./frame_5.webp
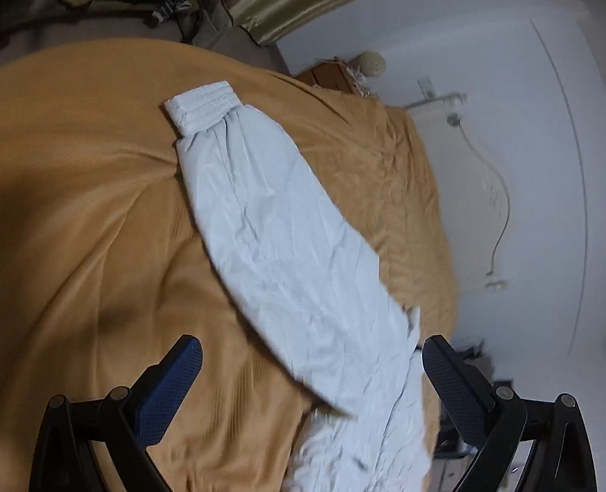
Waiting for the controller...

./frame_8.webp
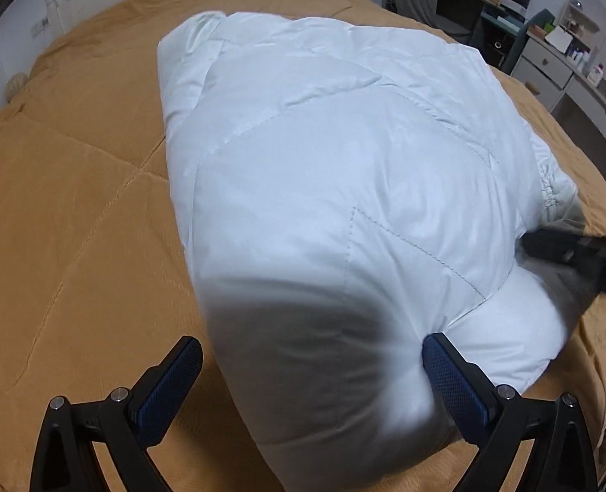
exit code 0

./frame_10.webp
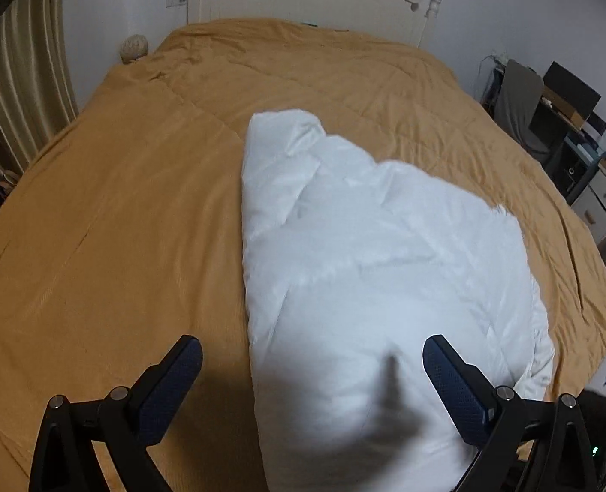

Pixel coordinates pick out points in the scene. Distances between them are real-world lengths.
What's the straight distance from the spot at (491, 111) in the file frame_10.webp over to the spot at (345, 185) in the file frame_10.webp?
The spot at (491, 111) in the file frame_10.webp and the spot at (345, 185) in the file frame_10.webp are 227.5 cm apart.
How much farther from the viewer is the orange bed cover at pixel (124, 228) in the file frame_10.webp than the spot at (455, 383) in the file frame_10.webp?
The depth gap between the spot at (455, 383) in the file frame_10.webp and the farther orange bed cover at pixel (124, 228) in the file frame_10.webp is 20.3 cm.
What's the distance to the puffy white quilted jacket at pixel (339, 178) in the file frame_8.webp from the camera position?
The camera sees the puffy white quilted jacket at pixel (339, 178) in the file frame_8.webp at a depth of 10.0 cm.
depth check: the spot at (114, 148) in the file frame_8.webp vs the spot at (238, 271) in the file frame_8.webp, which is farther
Between the spot at (114, 148) in the file frame_8.webp and the spot at (238, 271) in the file frame_8.webp, the more distant from the lens is the spot at (114, 148) in the file frame_8.webp.
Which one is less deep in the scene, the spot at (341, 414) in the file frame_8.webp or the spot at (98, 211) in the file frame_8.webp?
Of the spot at (341, 414) in the file frame_8.webp and the spot at (98, 211) in the file frame_8.webp, nearest the camera position is the spot at (341, 414) in the file frame_8.webp.
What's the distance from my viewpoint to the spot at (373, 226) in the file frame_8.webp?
In camera coordinates, the spot at (373, 226) in the file frame_8.webp has a depth of 9.9 cm.
